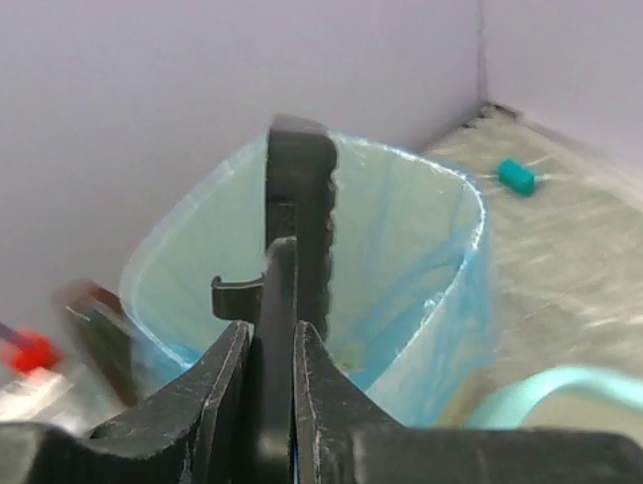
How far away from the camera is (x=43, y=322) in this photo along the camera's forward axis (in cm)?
63.1

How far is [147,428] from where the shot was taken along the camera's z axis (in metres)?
0.074

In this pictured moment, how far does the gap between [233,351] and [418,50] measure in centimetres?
65.9

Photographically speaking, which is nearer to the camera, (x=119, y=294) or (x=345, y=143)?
(x=345, y=143)

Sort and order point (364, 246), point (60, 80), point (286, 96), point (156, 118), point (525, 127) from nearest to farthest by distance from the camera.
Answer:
point (364, 246)
point (60, 80)
point (156, 118)
point (286, 96)
point (525, 127)

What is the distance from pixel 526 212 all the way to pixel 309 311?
20.39 inches

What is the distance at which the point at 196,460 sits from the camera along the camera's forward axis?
6.4cm

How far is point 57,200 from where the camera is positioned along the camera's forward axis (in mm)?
554

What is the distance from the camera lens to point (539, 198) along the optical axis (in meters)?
0.660

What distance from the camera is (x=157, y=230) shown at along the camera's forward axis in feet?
2.108

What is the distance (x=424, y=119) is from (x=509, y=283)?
0.297 m

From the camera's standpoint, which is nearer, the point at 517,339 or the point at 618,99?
the point at 517,339

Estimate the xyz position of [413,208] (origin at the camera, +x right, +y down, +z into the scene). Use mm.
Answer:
(66, -24, 384)

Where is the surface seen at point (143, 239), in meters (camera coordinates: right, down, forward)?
(-0.222, -0.003, 0.639)

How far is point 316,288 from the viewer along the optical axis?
0.203m

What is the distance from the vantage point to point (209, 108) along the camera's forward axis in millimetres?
588

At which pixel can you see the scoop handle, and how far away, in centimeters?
(272, 392), 11.4 centimeters

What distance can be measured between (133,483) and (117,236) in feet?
2.032
